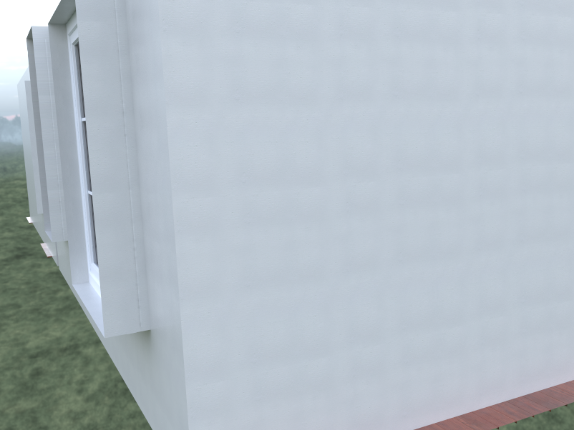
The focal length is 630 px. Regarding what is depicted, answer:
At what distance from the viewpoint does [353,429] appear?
360 cm

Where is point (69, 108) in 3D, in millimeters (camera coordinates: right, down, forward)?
(-1654, -813, 4849)

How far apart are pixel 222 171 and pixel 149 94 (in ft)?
1.82

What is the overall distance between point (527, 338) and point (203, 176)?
2.44 m

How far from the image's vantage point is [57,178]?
6978 millimetres

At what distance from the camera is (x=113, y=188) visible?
358cm

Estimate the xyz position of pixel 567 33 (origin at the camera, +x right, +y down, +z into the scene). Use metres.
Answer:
(1.80, -1.17, 3.99)

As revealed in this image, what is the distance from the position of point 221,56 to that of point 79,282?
2703mm

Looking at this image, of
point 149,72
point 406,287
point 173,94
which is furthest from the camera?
point 406,287

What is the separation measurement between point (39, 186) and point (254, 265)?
24.1 feet

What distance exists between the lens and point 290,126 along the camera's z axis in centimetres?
324

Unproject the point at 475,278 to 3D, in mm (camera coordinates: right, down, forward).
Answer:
(1160, 390, 3873)

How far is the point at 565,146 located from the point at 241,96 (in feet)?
7.46

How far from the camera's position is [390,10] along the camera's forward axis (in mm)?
3413

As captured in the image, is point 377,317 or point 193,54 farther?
point 377,317

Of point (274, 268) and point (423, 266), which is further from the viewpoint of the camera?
point (423, 266)

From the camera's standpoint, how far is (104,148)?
354cm

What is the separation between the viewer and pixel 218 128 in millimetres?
3073

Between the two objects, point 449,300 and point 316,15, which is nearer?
point 316,15

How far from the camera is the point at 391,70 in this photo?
11.3 feet

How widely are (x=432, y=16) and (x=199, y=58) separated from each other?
4.60 ft

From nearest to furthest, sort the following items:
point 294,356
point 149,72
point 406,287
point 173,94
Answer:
point 173,94 < point 149,72 < point 294,356 < point 406,287

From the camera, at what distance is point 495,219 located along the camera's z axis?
12.8 ft
